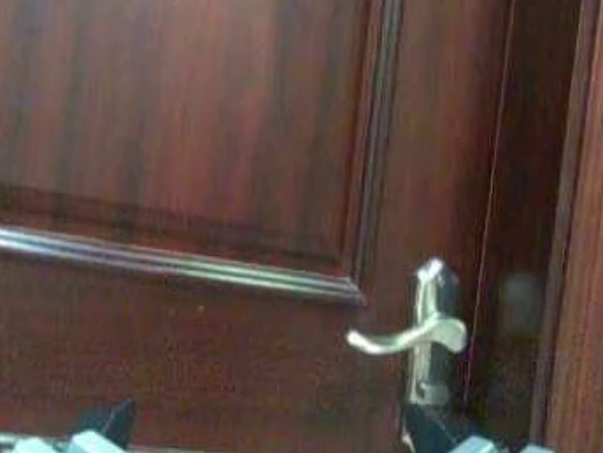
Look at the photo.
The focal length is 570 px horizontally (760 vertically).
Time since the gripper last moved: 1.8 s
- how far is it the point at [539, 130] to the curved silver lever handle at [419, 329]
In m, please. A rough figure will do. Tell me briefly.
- About 0.17 m.
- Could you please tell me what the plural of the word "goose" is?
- The plural of "goose" is "geese".
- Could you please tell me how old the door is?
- Can't tell from the photo.
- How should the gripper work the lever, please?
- Grip it gently and press down.
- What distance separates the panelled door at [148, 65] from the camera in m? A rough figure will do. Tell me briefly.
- Somewhere near 0.51 m.
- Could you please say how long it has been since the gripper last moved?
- It has been 1.8 seconds since the gripper last moved.
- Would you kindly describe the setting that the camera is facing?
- The camera is close to a dark reddish-brown wooden door with its frame on the right.
